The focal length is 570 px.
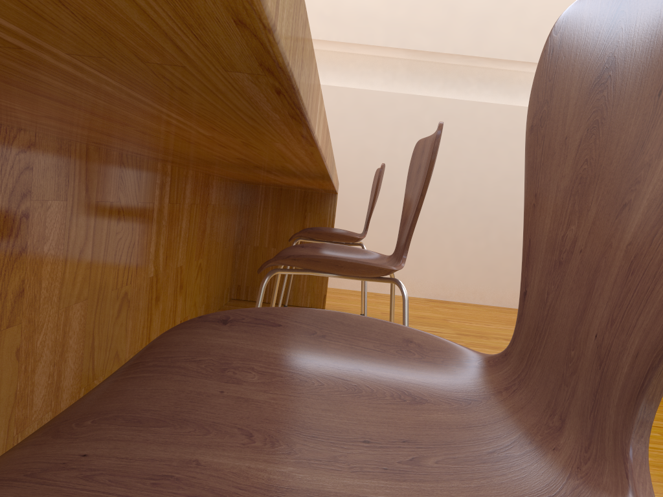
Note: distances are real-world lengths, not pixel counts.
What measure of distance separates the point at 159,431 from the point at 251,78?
0.65 ft

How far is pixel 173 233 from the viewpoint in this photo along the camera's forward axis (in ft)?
5.49

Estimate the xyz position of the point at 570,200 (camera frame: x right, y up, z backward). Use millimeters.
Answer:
(164, 33, -394)

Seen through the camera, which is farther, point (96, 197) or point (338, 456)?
point (96, 197)

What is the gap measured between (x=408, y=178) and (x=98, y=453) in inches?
49.5

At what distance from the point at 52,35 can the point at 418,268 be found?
3.30 m

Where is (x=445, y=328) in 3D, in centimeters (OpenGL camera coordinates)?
(52, -36, -261)

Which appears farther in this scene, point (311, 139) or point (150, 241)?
point (150, 241)

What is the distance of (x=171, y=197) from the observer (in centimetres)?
162

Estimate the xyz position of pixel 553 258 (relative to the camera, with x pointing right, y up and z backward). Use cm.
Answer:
(15, -1, -39)

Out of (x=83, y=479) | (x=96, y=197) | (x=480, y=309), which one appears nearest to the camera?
(x=83, y=479)

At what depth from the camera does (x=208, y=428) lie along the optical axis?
0.33 m

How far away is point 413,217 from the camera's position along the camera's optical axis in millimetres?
1187

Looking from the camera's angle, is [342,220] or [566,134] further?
[342,220]

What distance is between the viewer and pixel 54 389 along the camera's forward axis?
3.41 ft

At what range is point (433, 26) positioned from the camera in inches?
133

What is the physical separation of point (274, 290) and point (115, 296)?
39cm

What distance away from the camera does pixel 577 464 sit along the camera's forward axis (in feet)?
0.91

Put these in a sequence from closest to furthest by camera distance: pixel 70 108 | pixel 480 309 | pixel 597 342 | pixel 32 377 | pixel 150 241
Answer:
pixel 597 342, pixel 70 108, pixel 32 377, pixel 150 241, pixel 480 309

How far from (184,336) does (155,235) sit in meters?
1.09

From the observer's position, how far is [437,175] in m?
3.45

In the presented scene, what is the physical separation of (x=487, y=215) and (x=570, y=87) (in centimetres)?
311

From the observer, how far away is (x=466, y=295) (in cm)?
350
